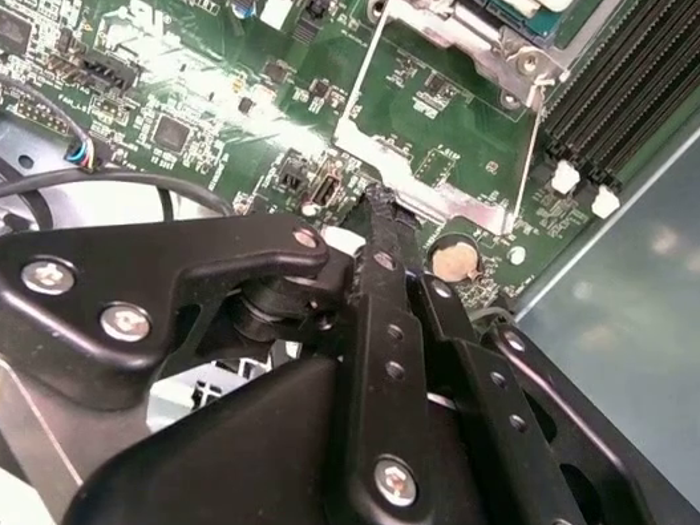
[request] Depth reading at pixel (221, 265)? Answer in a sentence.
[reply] The distance between the lens and pixel (221, 265) is 3.6 inches.
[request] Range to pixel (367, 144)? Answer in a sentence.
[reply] Relative to the camera, pixel (367, 144) sits at a depth of 7.7 inches.
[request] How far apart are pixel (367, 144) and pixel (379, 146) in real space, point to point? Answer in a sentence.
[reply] As the crow flies, pixel (367, 144) to pixel (379, 146) is 0.2 inches.
